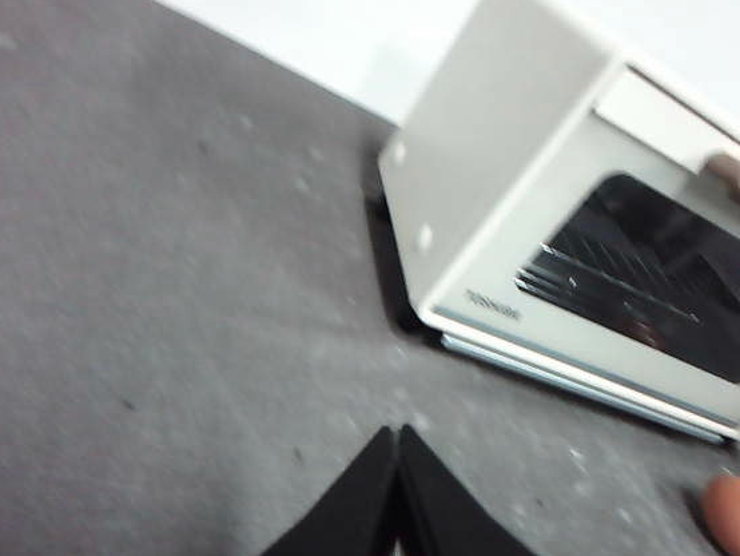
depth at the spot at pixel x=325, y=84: 0.703 metres
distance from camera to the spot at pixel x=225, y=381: 0.285 metres
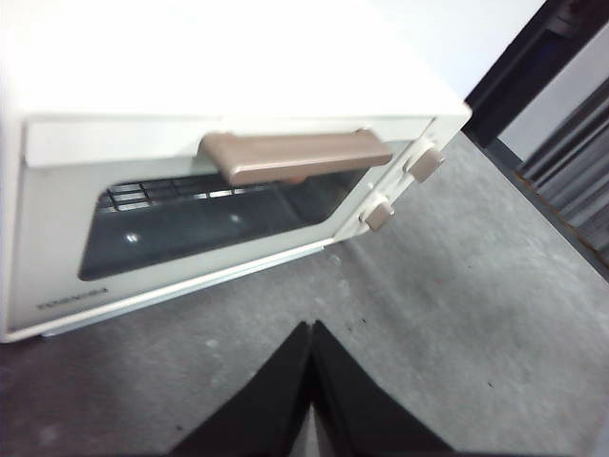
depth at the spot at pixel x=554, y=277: 0.746 metres
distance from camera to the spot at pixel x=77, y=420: 0.279 metres
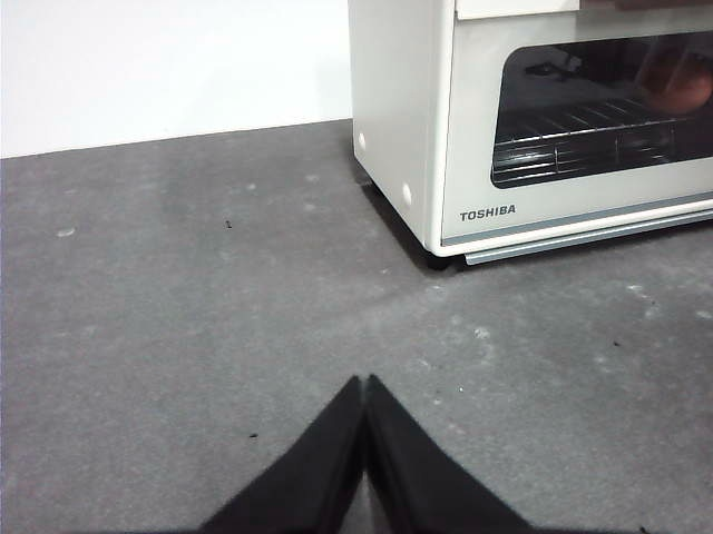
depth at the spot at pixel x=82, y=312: 0.357 metres
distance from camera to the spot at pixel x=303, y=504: 0.072 metres
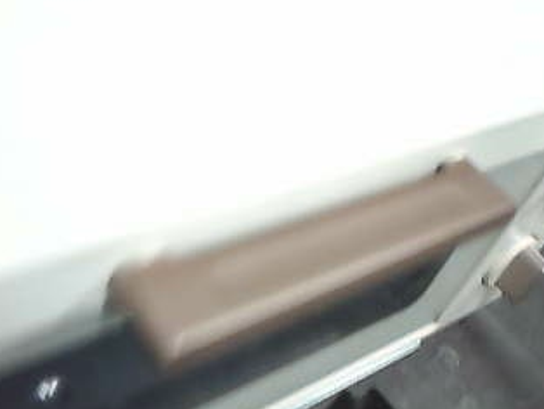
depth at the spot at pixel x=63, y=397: 0.243 metres
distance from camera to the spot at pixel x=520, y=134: 0.287 metres
